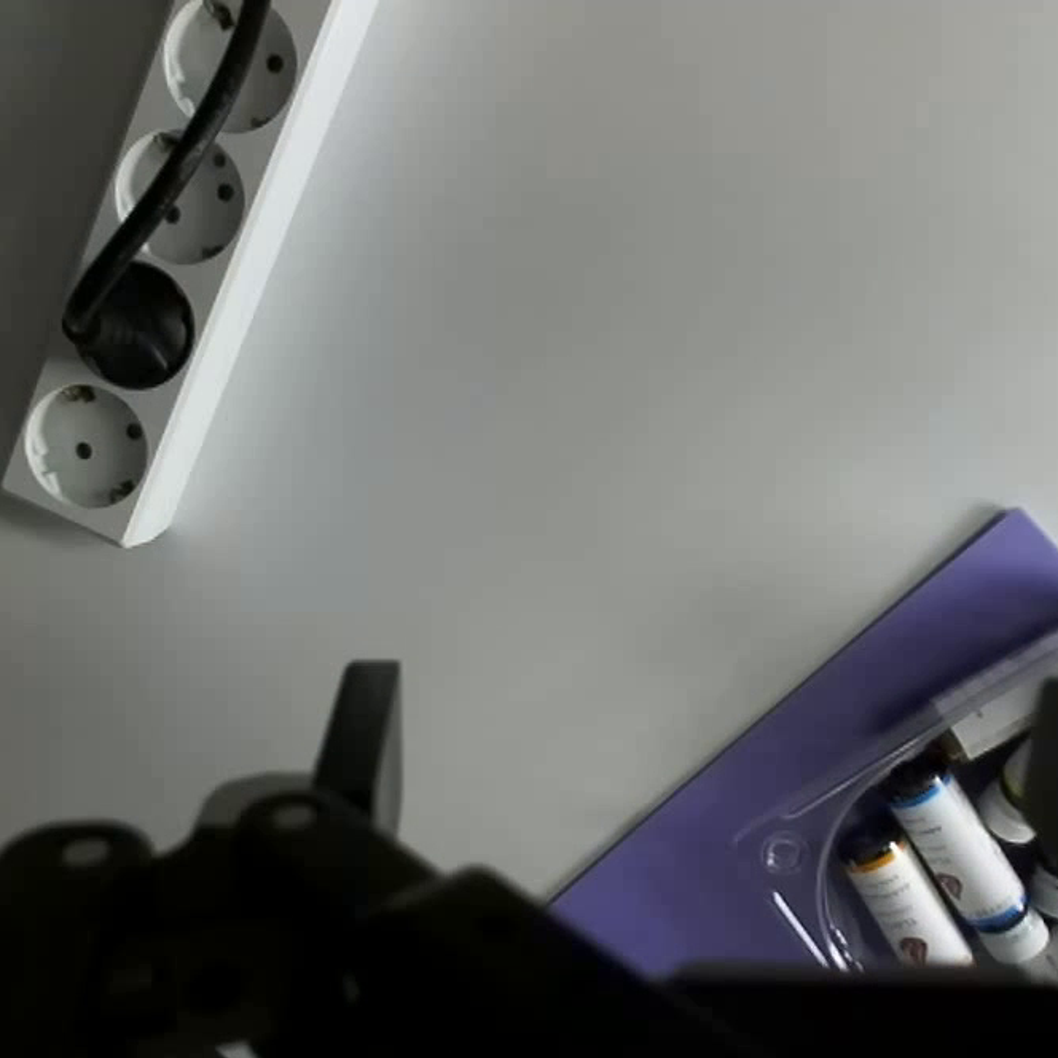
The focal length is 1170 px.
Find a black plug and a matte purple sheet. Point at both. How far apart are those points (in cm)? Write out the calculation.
Black plug: pixel (137, 325), depth ≈ 36.2 cm
Matte purple sheet: pixel (687, 893), depth ≈ 43.4 cm
Difference in the image plane ≈ 26.7 cm
Depth difference = 43.4 - 36.2 = 7.2 cm
Total distance = sqrt(difference in the image plane^2 + depth difference^2) = sqrt(26.7^2 + 7.2^2) = 27.7 cm
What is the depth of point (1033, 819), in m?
0.160
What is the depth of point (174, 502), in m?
0.413
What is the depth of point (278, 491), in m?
0.415
